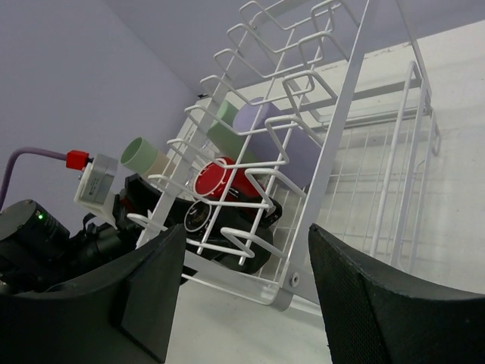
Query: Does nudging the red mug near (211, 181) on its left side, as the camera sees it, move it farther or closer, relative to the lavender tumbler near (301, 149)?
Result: closer
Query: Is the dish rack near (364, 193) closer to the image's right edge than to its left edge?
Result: yes
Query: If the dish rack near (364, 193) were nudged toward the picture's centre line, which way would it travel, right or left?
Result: left
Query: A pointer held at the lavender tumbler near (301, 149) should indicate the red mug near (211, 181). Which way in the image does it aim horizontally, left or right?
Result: left
